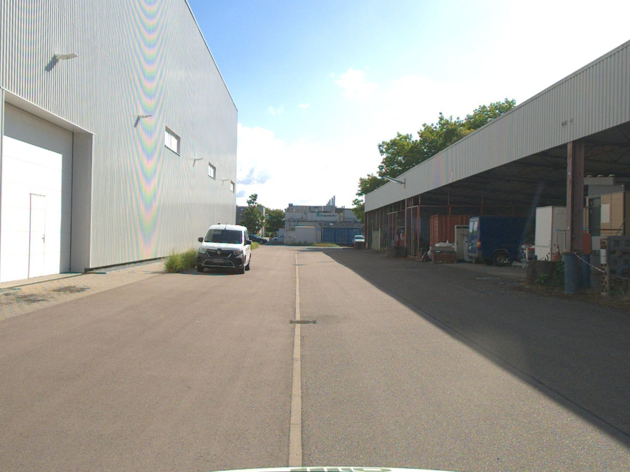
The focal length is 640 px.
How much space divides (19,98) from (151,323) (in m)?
7.78

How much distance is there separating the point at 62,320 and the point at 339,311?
546cm

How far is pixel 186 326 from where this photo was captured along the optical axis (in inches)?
413

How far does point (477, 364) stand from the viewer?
7.60 m

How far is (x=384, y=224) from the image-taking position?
189ft

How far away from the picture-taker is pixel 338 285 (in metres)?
19.7

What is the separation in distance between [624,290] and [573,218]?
325 cm

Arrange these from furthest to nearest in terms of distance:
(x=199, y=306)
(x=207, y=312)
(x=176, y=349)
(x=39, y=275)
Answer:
(x=39, y=275) > (x=199, y=306) > (x=207, y=312) > (x=176, y=349)

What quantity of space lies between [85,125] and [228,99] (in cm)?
4134

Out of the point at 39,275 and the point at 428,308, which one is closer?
the point at 428,308

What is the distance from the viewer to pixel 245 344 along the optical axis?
9.13m

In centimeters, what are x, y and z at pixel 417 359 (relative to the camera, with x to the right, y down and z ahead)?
(128, 147, 796)

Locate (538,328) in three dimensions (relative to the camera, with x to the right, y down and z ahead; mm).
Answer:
(3589, 1414, 10265)

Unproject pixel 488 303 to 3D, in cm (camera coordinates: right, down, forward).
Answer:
(377, 141, 1394)

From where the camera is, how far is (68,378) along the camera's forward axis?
659 centimetres

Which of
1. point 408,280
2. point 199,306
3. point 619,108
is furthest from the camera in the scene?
point 408,280

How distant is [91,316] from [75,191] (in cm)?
1080

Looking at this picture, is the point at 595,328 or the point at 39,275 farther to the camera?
the point at 39,275

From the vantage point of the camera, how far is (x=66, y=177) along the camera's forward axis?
20.3 meters

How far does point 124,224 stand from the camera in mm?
24837

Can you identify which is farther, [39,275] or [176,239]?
[176,239]

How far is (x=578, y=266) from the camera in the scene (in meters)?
17.5

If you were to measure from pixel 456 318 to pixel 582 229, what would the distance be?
7891 mm
